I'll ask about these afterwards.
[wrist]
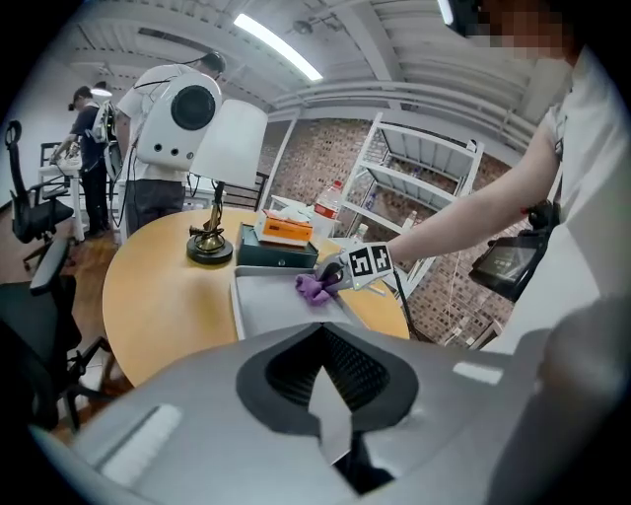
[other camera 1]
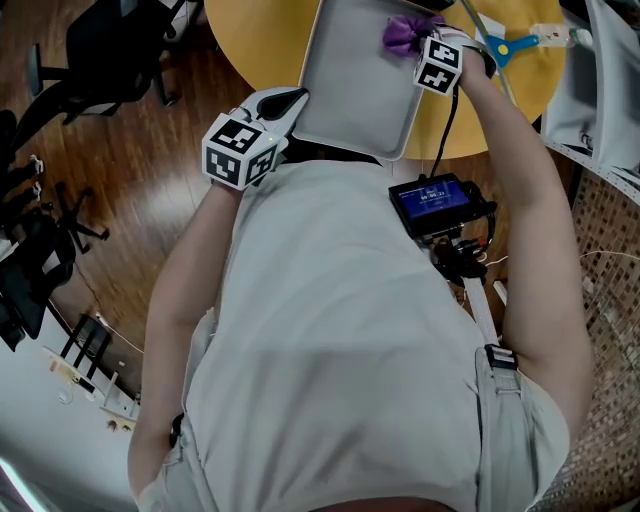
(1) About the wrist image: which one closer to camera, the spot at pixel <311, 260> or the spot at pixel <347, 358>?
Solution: the spot at pixel <347, 358>
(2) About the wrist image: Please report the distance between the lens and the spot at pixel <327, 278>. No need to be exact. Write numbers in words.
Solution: three hundred ninety-eight millimetres
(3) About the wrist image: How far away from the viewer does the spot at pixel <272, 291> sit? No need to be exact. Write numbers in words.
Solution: three hundred seventy-five millimetres
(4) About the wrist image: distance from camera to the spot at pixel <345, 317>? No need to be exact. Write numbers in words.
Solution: three hundred eighty-six millimetres
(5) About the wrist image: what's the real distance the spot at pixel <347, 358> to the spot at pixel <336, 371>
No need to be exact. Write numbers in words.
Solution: seventeen millimetres
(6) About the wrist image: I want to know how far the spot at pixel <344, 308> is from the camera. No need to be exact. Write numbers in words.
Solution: four hundred six millimetres
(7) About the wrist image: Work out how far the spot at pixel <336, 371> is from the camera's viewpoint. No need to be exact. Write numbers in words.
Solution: sixty-nine millimetres
